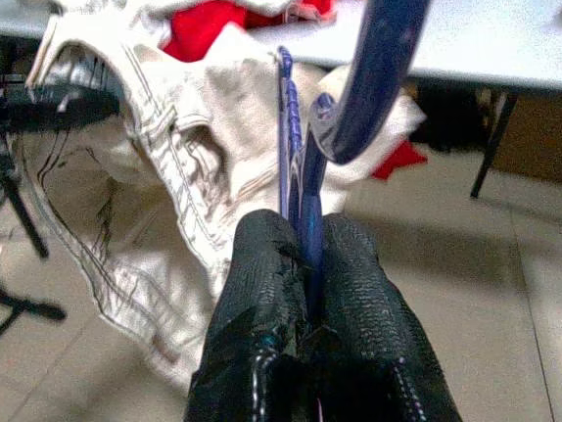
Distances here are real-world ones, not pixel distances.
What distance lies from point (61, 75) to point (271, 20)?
0.468 meters

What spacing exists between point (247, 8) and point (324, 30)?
0.136 meters

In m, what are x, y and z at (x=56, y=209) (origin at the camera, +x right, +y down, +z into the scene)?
(-0.173, -0.002, 0.298)

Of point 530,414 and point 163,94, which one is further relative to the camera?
point 530,414

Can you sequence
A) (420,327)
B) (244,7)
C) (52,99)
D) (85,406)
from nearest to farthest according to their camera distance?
(420,327) < (52,99) < (244,7) < (85,406)

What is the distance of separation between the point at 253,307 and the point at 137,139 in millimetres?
240

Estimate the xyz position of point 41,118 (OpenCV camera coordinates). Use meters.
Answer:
(-0.152, -0.059, 0.243)

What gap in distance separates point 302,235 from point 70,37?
23.3cm

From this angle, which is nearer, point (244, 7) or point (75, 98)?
point (75, 98)

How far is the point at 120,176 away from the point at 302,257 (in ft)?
0.855

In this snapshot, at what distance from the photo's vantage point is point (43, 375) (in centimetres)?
94.4

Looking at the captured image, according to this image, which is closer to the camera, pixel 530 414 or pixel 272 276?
pixel 272 276

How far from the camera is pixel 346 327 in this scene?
0.202ft

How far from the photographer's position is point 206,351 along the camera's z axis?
6.3 centimetres

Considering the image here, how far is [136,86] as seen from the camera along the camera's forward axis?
254 mm

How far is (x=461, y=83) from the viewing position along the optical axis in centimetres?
50.4

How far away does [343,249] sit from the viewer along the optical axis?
77mm

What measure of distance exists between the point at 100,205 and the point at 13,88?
0.114 m

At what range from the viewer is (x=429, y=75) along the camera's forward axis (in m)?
0.509

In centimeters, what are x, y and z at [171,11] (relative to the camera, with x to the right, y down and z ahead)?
(-16.1, -29.4, 56.1)

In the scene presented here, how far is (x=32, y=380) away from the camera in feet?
3.074

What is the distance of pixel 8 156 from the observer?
0.221 meters

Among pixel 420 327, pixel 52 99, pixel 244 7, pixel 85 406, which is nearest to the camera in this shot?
pixel 420 327
